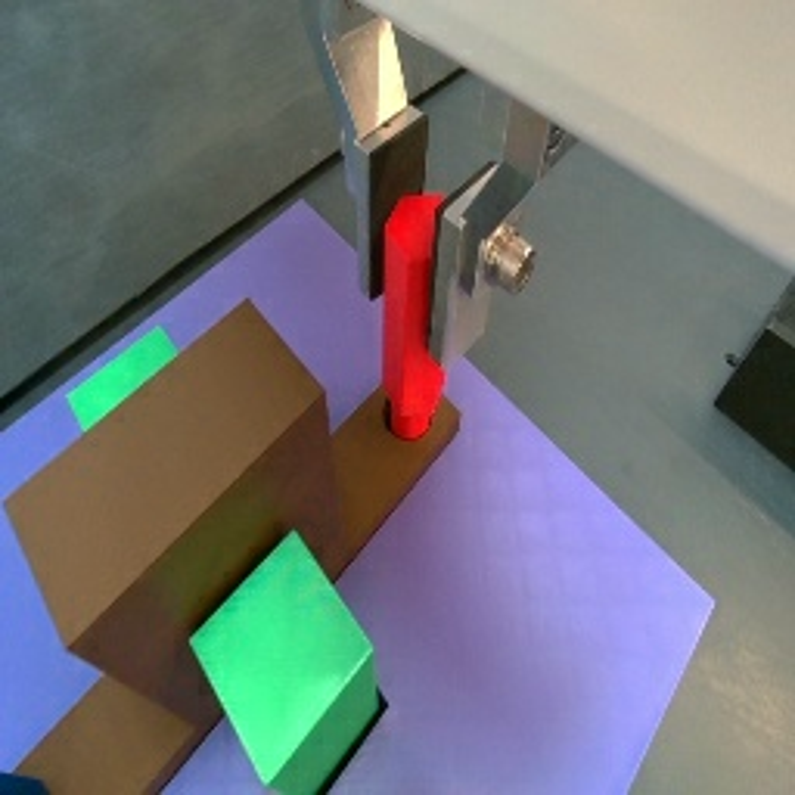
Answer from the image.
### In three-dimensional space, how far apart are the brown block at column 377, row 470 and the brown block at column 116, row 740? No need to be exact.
10 cm

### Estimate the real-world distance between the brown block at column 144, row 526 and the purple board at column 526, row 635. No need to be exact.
12 cm

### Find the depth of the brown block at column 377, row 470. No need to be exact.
18 cm

